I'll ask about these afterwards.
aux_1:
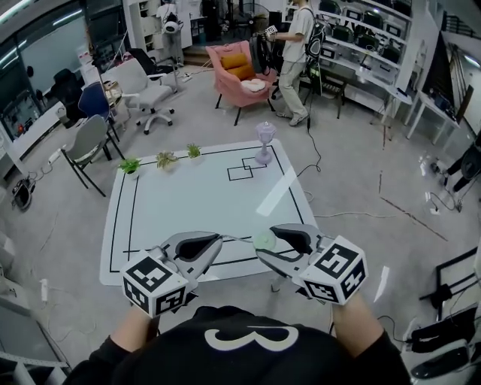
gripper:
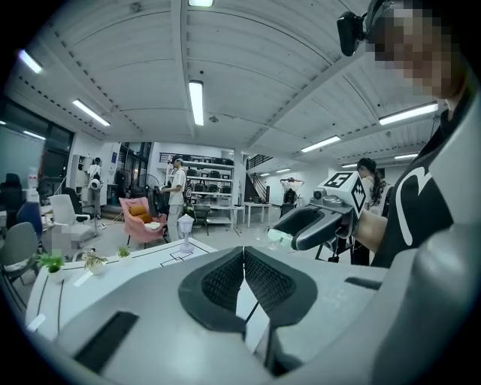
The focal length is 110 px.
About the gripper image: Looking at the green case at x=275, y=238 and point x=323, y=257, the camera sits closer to the green case at x=275, y=238.
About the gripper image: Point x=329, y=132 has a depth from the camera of 253 cm.
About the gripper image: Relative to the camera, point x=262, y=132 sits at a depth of 296 cm.
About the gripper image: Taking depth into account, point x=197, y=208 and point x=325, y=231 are 315 cm apart.
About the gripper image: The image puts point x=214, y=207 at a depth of 335 cm.
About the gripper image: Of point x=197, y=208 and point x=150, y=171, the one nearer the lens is point x=197, y=208.
